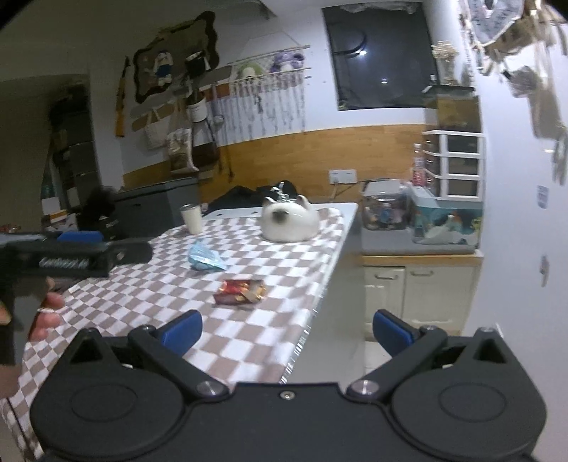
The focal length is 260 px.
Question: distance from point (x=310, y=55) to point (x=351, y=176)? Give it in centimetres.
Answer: 84.5 centimetres.

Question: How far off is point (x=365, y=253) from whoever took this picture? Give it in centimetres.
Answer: 112.9 centimetres.

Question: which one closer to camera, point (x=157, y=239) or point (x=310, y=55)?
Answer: Point (x=157, y=239).

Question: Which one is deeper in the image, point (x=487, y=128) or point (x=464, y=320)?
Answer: Point (x=464, y=320).

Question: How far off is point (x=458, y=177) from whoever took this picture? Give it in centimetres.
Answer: 90.3 centimetres.

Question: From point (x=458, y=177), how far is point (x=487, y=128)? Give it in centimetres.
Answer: 25.3 centimetres.

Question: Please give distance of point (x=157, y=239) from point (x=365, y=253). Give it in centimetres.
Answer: 87.2 centimetres.

